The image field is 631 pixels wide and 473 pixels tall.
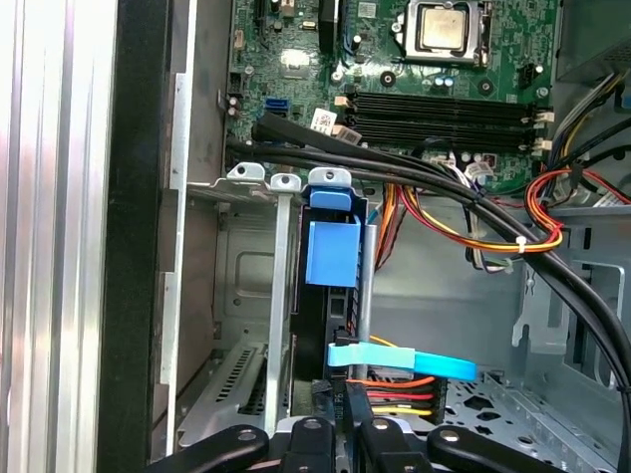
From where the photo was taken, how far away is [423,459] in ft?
0.292

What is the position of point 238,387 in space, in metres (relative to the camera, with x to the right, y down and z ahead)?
(-0.044, 0.088, 0.226)

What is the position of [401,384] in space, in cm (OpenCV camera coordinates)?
(3.7, 6.3, 16.7)

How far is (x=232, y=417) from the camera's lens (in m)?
0.192

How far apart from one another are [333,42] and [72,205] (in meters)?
0.242

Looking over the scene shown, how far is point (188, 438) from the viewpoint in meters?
0.169

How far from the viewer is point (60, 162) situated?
0.319m

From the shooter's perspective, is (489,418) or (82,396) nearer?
(489,418)

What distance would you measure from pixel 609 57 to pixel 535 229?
0.125 m

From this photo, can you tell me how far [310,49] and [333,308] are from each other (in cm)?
21.6

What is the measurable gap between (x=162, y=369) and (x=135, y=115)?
97mm

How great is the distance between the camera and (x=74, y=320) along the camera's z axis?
322 mm

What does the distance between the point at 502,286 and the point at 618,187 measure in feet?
0.390

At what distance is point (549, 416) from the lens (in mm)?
260

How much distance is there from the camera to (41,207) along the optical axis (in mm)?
319

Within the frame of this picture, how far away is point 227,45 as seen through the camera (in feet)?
0.959

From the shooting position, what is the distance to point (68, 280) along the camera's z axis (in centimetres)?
32.1

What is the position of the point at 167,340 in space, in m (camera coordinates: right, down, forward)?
(-0.057, 0.040, 0.152)

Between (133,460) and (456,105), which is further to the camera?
(456,105)

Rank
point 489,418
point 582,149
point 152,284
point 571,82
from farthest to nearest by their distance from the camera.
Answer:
point 571,82, point 582,149, point 489,418, point 152,284

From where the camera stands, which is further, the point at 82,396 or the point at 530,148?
the point at 82,396

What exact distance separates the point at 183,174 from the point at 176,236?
24 mm

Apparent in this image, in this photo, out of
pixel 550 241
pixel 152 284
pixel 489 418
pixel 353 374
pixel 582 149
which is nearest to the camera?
pixel 152 284
